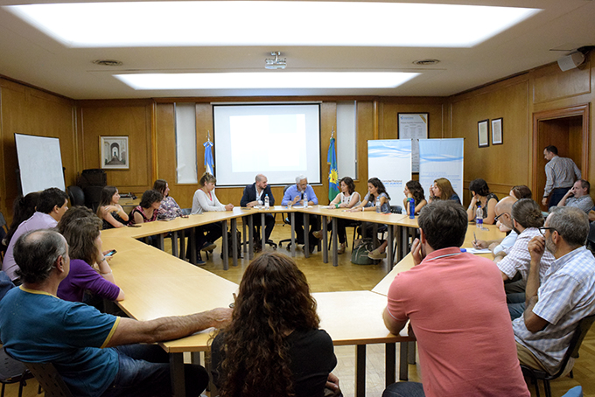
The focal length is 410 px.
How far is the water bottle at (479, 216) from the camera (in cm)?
471.1
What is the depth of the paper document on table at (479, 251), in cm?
336.5
